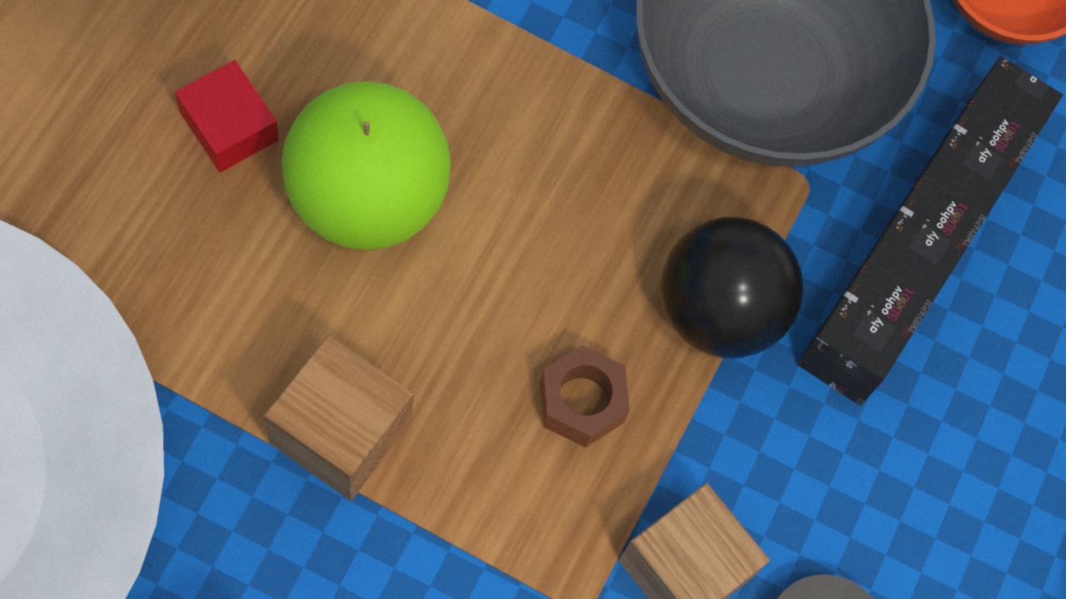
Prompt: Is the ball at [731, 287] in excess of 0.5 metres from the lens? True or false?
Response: True.

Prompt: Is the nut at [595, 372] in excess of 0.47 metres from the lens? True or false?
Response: True.

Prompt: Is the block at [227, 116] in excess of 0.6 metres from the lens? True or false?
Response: True.

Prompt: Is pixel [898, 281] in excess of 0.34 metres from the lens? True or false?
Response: True.

